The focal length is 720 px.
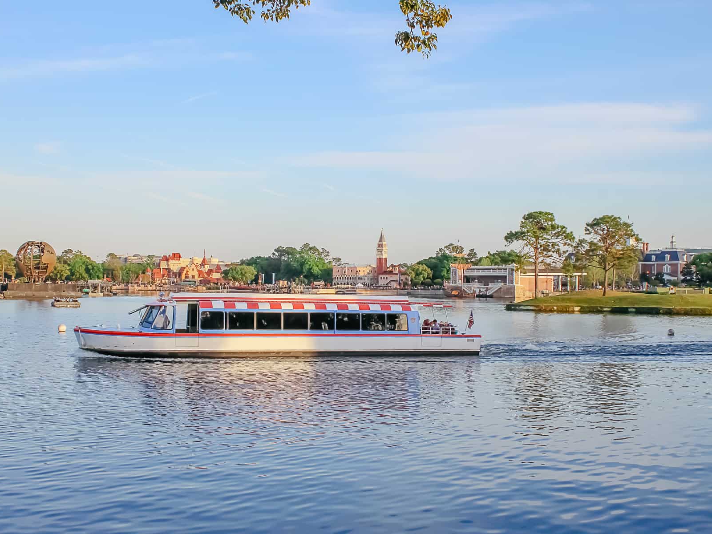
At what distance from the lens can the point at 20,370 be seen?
3718 cm

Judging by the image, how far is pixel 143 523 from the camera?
14266mm

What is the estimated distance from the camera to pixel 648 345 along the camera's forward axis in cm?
5316

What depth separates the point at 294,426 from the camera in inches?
924

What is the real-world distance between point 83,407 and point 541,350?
107 ft

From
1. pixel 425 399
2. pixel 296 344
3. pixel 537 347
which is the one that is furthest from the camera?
pixel 537 347

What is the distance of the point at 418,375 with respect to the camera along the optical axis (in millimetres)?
36607

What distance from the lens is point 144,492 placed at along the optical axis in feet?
53.2

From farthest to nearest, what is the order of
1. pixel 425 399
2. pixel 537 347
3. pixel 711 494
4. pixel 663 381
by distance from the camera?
1. pixel 537 347
2. pixel 663 381
3. pixel 425 399
4. pixel 711 494

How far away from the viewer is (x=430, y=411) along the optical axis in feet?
87.8

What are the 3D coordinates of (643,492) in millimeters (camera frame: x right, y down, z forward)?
(6679, 5244, 16807)

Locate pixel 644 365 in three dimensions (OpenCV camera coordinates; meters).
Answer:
(16.83, 5.76, 42.22)

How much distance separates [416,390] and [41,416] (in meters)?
15.2

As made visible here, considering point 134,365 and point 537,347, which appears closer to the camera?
point 134,365

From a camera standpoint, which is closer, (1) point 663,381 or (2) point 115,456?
(2) point 115,456

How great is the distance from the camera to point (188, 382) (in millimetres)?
32746

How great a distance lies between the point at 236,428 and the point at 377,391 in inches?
365

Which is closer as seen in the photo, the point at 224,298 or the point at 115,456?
the point at 115,456

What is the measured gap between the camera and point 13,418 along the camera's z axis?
24.2 meters

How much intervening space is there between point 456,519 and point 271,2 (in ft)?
38.2

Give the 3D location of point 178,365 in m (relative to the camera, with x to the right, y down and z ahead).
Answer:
(-9.51, 5.27, 38.44)

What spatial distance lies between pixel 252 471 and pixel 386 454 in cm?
395

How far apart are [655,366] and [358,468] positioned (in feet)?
95.6
